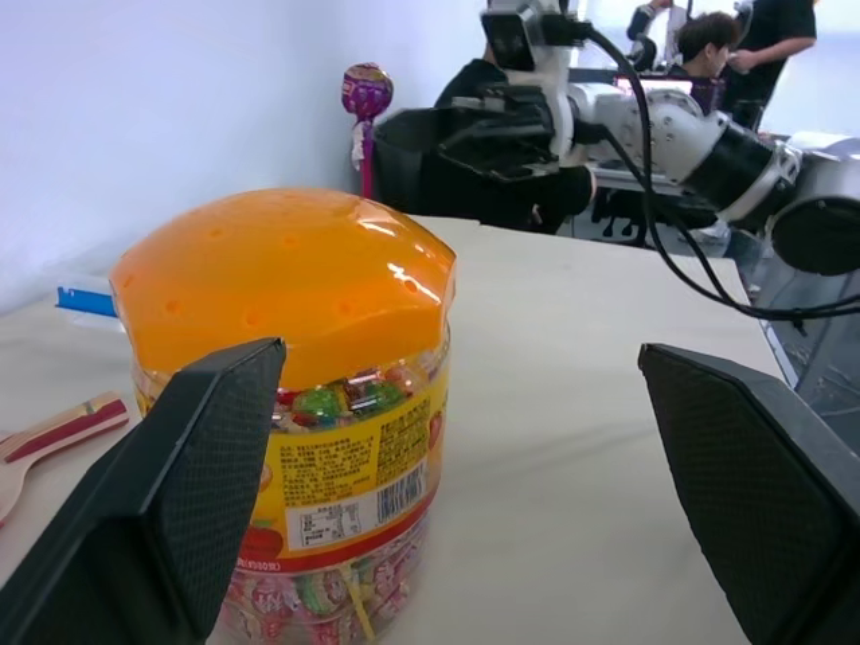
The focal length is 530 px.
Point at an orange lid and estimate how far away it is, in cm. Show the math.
Position in the image: (329, 272)
Edge pixels: (114, 289), (453, 289)
Size in the image = 453 - 114 = 339 px
Physical size ≈ 11.8 cm
Distance from the camera = focal length * physical size / size in the image = 530 * 11.8 / 339 = 18.4 cm
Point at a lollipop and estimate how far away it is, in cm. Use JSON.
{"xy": [368, 88], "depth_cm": 75.9}
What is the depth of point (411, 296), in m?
0.180
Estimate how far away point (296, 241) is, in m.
0.186
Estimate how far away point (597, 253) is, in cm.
80.1
